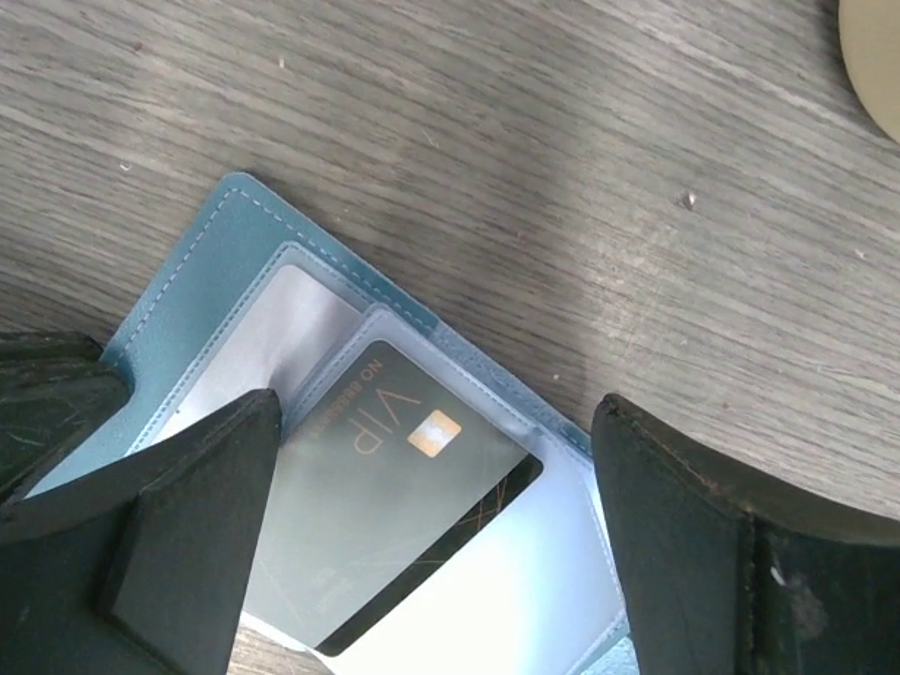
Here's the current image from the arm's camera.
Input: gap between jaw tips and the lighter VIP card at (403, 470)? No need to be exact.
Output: 0.02 m.
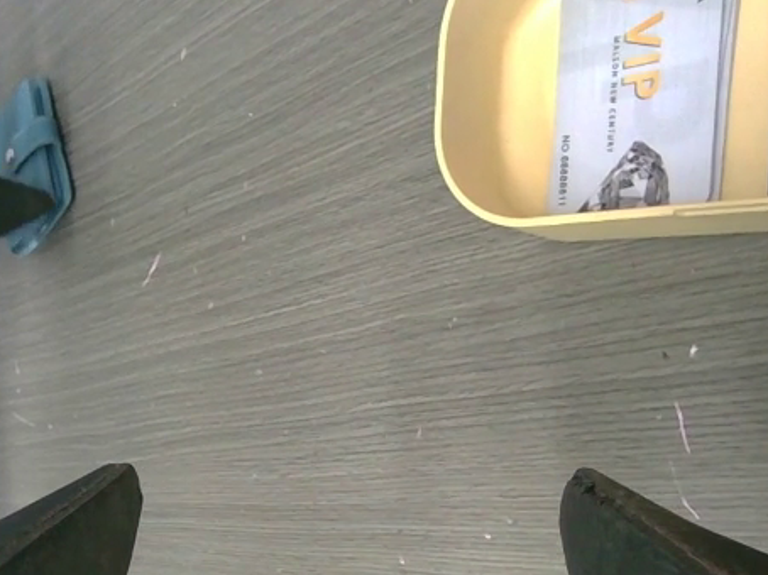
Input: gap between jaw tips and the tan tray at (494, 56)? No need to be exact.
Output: 0.19 m.
